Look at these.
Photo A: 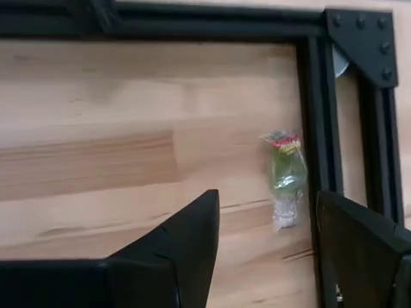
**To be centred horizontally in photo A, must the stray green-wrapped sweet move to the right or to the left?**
left

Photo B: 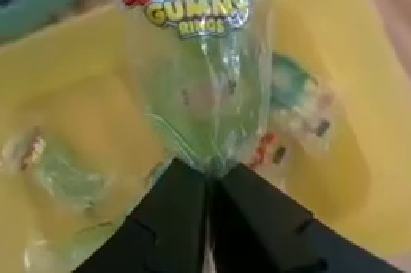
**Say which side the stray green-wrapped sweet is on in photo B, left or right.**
left

